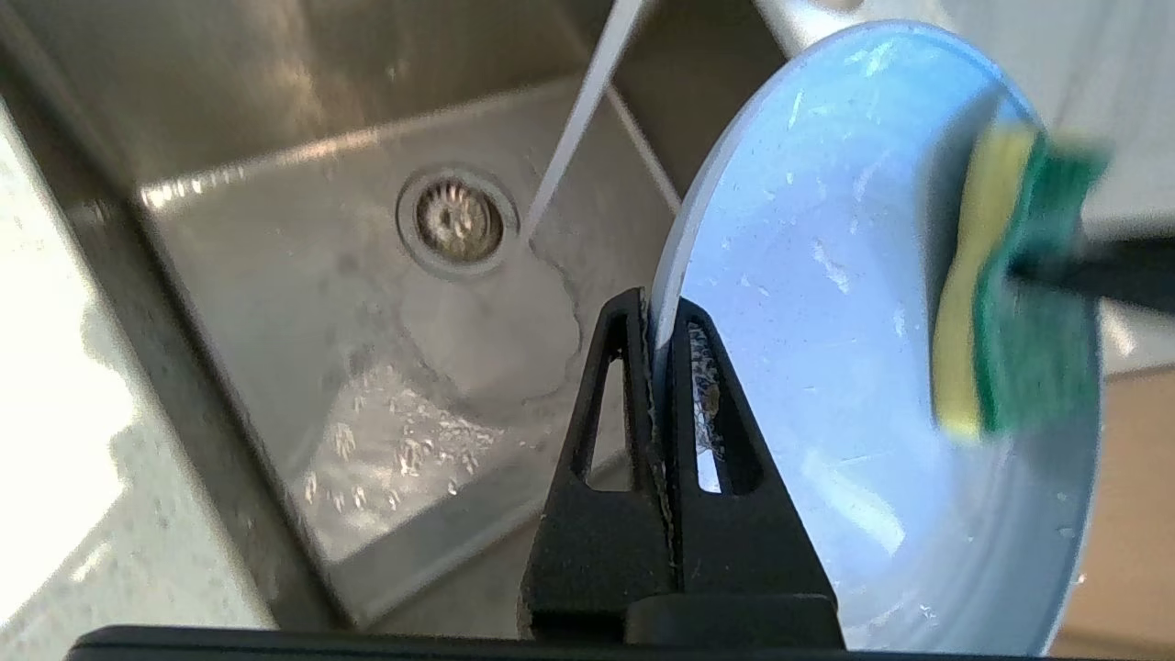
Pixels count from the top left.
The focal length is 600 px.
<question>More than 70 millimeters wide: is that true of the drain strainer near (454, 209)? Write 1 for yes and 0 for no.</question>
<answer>1</answer>
